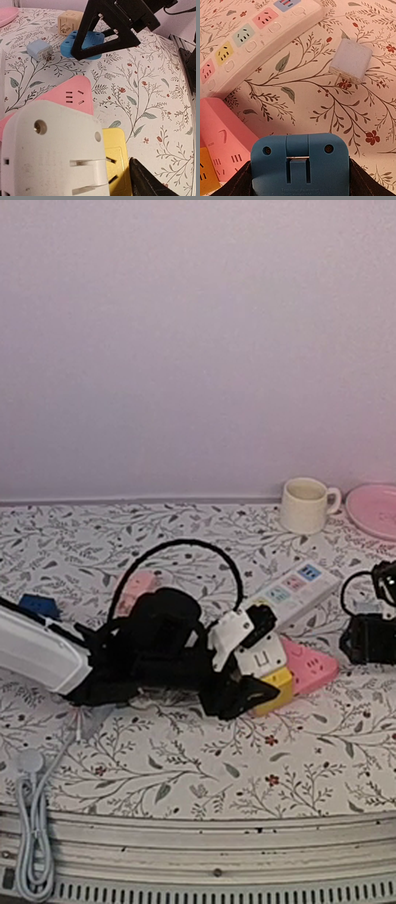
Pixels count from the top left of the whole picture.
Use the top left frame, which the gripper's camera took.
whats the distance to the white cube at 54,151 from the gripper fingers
5.6 centimetres
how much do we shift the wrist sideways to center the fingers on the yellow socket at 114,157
1.8 centimetres to the right
